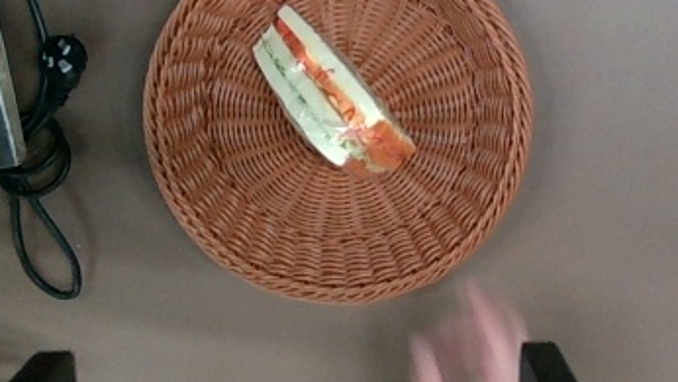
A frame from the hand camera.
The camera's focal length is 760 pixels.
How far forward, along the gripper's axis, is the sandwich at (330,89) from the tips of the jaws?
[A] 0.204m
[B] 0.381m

[B]

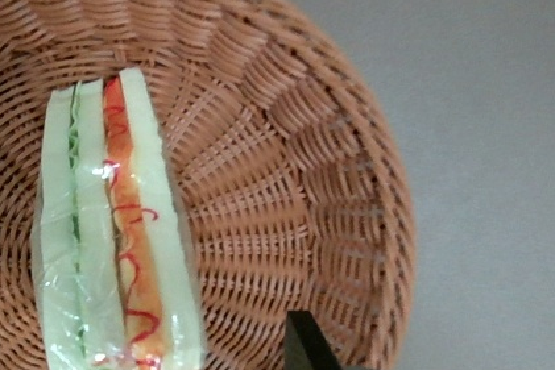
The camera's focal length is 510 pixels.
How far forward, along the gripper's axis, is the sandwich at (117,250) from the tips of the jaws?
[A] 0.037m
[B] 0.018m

[A]

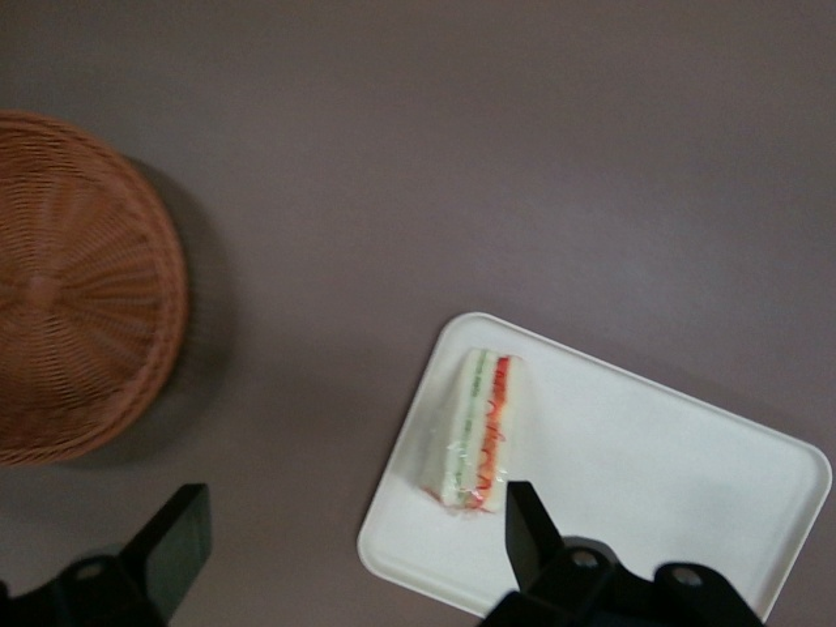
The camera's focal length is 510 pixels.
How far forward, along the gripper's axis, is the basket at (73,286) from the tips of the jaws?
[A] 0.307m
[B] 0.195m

[A]

